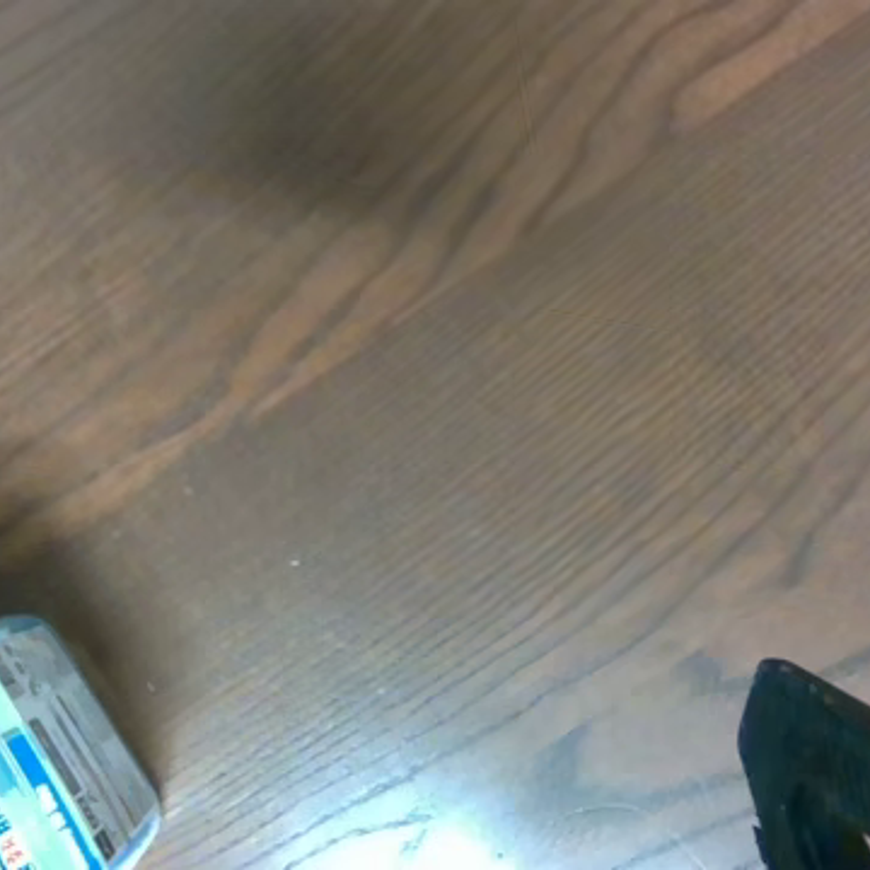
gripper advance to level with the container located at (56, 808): 5 inches
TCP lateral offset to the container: left 4 inches
